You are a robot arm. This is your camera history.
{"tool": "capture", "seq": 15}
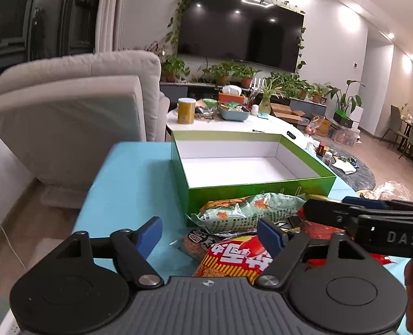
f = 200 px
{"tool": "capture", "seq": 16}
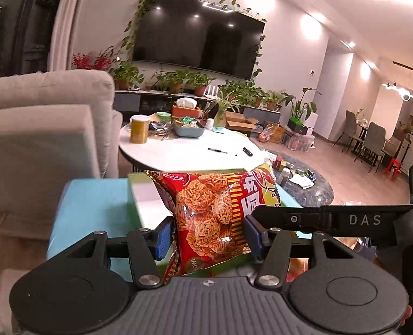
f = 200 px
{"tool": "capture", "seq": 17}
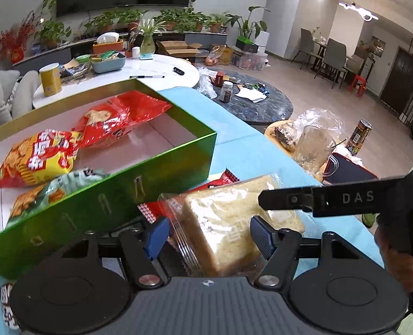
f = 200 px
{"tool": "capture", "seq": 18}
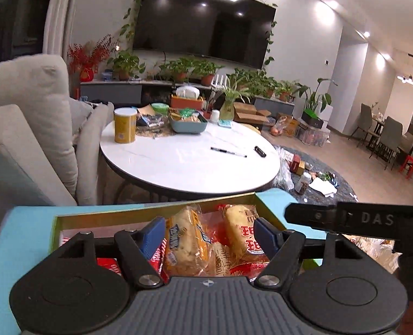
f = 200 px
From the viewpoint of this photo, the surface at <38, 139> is 28 centimeters away.
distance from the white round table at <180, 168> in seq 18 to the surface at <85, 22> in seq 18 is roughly 211 centimeters
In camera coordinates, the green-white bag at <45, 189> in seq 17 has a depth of 13 centimeters.
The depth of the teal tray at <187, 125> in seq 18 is 84 centimeters.
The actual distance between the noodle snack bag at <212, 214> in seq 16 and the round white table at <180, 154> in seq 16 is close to 74 centimeters.
